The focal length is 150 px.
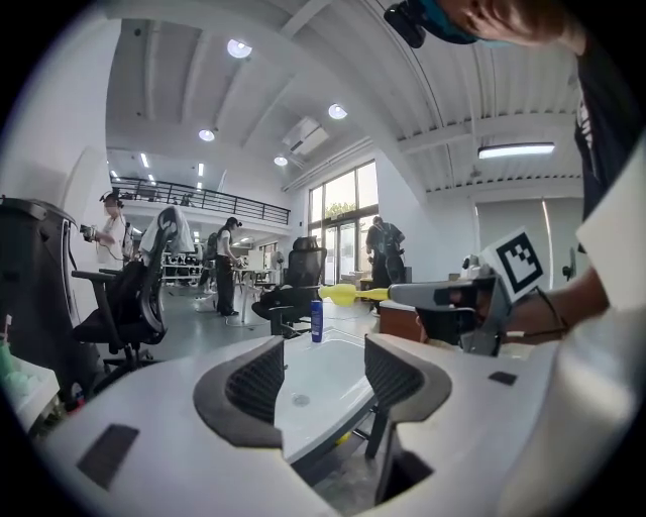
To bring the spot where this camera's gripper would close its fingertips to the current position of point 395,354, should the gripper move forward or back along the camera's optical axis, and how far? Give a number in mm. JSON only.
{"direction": "back", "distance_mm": 36}

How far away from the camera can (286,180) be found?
644.1 cm

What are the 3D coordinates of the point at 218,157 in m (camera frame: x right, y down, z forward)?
(-3.805, -3.632, 4.130)

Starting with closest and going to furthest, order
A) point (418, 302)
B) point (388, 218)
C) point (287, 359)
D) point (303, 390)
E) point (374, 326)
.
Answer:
point (418, 302)
point (303, 390)
point (287, 359)
point (374, 326)
point (388, 218)

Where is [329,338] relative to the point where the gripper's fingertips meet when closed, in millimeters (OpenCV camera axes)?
(12, 321, 548)

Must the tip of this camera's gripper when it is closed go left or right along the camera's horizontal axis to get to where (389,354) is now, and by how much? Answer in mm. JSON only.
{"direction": "right", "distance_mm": 30}

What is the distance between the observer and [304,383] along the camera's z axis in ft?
1.402

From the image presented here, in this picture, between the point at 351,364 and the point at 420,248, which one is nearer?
the point at 351,364

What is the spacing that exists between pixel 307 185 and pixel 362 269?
14.096 ft

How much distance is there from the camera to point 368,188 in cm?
437.1

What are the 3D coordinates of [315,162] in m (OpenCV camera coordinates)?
(-0.361, -3.545, 4.993)

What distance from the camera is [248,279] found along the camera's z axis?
2088 millimetres

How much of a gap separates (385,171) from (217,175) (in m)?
5.711

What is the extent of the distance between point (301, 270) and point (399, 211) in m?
3.154

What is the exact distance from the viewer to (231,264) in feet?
7.480

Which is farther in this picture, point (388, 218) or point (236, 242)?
point (236, 242)

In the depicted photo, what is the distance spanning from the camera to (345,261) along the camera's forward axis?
4.882 meters

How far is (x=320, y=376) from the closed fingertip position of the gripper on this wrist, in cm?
50.7

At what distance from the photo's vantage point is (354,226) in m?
4.719

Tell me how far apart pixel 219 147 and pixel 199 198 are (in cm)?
193.5

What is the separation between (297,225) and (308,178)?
2.031 meters

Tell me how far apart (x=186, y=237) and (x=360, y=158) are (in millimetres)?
5129

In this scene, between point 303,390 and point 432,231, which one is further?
point 432,231

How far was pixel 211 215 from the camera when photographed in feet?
14.835

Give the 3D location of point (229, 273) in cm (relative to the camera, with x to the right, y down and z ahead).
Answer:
(-157.7, 23.9, 225.2)

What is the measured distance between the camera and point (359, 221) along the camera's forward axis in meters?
4.591

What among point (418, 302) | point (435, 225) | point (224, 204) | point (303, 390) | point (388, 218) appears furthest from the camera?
point (224, 204)
